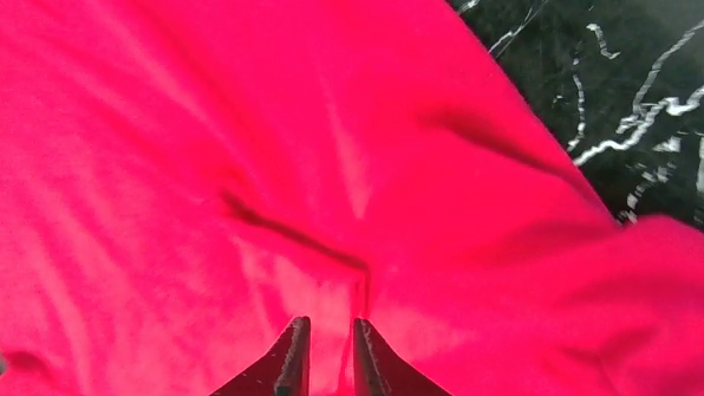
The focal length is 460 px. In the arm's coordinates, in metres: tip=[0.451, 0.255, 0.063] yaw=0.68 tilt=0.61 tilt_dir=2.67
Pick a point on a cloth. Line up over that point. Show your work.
Cloth: at (201, 162)
Going straight down, the gripper lands at: (363, 279)
Gap right in the image ≈ -0.071 m
Gap up in the image ≈ 0.047 m
Image right, in the arm's axes = (cos(yaw), sin(yaw)) = (cos(0.68), sin(0.68)) = (0.778, 0.629)
Image up, in the arm's axes = (-sin(yaw), cos(yaw)) = (-0.629, 0.778)
Move = gap right × image right + gap up × image up = -0.071 × (0.778, 0.629) + 0.047 × (-0.629, 0.778) = (-0.085, -0.008) m
Goal = tip + move = (0.451, 0.255) + (-0.085, -0.008) = (0.366, 0.247) m
Distance to move = √((-0.085)² + (-0.008)²) = 0.085 m
Lined up before the move (within 0.02 m)? 0.085 ≥ 0.02, so no
